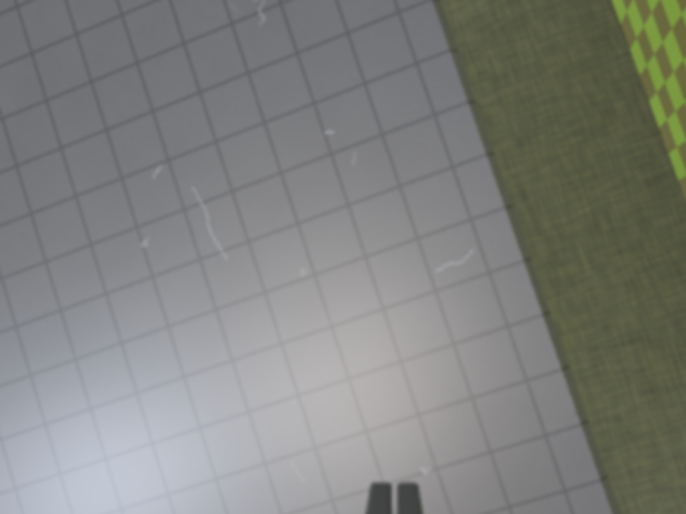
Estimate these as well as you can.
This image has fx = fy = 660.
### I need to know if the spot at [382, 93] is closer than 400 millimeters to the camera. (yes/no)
Yes.

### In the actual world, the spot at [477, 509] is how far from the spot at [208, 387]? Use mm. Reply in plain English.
A string stretched from the spot at [477, 509] to the spot at [208, 387] would measure 67 millimeters.

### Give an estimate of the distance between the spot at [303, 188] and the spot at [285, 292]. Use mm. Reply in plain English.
Measured in 3D, the distance from the spot at [303, 188] to the spot at [285, 292] is 24 millimeters.

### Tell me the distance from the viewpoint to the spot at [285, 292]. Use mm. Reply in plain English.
Seen from the camera, the spot at [285, 292] lies at a depth of 152 millimeters.

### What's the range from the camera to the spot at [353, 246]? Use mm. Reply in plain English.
The camera is separated from the spot at [353, 246] by 149 millimeters.

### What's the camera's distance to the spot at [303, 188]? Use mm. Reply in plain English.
Seen from the camera, the spot at [303, 188] lies at a depth of 153 millimeters.

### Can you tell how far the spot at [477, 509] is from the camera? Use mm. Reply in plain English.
From the viewpoint of this photo, the spot at [477, 509] is 139 millimeters away.

